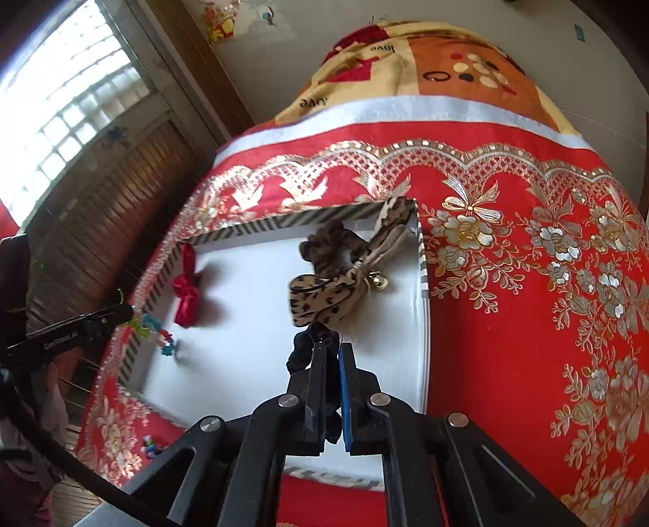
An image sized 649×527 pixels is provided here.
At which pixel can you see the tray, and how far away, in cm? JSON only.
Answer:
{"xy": [243, 365], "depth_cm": 21.6}

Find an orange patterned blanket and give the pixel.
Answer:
(426,69)

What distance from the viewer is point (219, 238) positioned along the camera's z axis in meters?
0.306

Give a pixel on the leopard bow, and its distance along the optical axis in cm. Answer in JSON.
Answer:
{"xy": [344, 276], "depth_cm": 19.9}

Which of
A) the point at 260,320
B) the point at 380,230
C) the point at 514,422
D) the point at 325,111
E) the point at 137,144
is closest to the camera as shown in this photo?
the point at 514,422

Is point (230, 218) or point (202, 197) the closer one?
point (230, 218)

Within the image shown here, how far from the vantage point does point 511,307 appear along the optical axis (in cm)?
16.3

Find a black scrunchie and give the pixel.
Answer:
(308,345)

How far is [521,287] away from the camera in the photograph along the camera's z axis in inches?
6.58

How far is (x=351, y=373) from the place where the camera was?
0.090 m

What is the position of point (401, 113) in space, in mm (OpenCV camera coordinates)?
(104, -242, 273)

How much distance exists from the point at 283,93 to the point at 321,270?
26.81 inches

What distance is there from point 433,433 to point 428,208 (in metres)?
0.240

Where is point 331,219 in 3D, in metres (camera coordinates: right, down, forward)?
(0.005, -0.070, 0.249)

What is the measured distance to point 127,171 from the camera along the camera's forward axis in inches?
16.15

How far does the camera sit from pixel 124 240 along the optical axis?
44.7 centimetres

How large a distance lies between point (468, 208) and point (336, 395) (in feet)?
0.771

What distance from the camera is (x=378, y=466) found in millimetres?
137

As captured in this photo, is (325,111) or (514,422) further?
(325,111)

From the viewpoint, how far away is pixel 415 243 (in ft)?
0.720

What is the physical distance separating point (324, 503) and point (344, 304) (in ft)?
0.513
